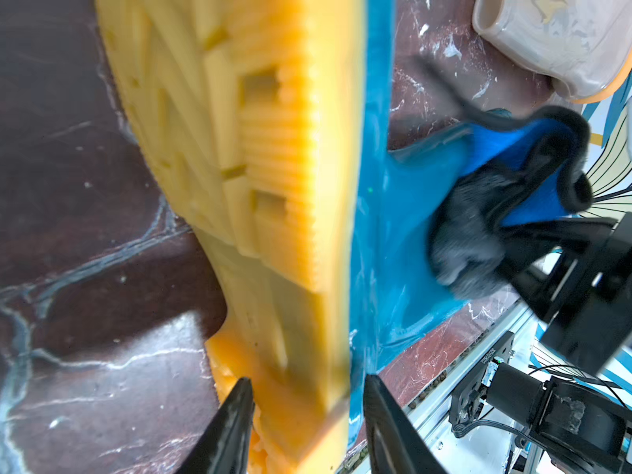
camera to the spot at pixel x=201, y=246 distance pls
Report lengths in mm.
Roughly 111 millimeters.

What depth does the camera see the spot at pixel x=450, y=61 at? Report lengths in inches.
Roughly 7.8 inches.

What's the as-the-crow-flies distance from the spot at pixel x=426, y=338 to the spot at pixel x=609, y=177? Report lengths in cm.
Roughly 52.2 centimeters.

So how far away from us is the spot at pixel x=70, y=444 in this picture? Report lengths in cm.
Roughly 9.8 centimeters.

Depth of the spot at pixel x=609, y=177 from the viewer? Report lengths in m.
Roughly 0.504 meters.

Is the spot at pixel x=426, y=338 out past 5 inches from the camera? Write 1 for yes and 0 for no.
1

